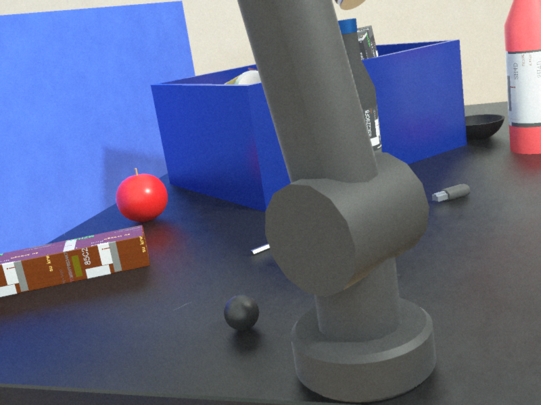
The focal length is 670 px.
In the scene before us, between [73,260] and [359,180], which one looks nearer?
[359,180]

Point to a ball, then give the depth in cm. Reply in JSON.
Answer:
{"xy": [241, 312], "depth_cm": 55.6}

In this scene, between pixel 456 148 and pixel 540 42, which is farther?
pixel 456 148

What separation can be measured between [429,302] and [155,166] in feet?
3.17

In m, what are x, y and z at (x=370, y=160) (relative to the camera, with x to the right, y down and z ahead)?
(0.065, -0.027, 0.436)

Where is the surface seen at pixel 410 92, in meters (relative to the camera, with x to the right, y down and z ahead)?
(0.212, -0.166, 1.014)

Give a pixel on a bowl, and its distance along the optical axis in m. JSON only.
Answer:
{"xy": [483, 128], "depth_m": 1.095}

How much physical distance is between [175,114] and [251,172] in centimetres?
21.6

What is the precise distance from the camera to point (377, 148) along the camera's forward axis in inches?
35.54

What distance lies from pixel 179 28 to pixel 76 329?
108.9 cm

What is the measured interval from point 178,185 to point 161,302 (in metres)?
0.48

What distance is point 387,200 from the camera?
43.0cm

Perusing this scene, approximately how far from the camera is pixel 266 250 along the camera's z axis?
2.468 feet

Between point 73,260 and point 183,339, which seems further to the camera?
point 73,260

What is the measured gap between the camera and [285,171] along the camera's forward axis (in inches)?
35.66

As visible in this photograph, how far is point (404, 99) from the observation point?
1008 millimetres

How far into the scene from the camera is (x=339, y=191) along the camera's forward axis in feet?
1.36

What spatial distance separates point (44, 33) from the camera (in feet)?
3.68

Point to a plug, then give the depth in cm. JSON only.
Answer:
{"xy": [452, 193], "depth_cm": 82.2}

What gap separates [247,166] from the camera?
0.91 meters
